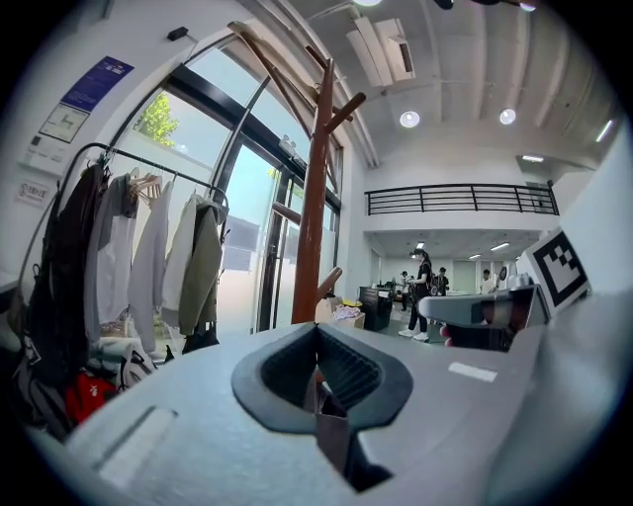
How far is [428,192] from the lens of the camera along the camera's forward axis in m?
3.301

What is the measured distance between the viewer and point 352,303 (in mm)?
2489

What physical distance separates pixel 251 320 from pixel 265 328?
0.208 metres

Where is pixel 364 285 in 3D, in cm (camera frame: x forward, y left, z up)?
(408.4, -138.3, -92.4)

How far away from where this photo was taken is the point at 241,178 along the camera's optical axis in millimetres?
1360

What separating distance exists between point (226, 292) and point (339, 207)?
2799 millimetres

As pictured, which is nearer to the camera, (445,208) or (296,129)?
(296,129)

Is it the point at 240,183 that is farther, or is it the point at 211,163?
the point at 240,183

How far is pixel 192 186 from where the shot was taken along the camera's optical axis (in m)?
0.922

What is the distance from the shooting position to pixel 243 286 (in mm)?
1443

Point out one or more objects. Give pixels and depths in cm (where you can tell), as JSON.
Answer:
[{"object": "cap", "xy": [331, 425]}, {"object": "clothes rail", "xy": [148, 162]}, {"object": "coat rack", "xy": [312, 198], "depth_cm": 19.2}]

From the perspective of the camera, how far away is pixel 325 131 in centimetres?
20.9

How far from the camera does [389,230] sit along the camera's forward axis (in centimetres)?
374.6

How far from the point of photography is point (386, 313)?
274.7 cm

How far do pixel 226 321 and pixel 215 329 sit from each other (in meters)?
0.561

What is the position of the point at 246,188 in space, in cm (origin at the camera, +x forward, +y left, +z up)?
(142.2, 72.8, 68.3)

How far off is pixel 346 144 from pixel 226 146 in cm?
338.8

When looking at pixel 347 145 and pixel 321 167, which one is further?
pixel 347 145
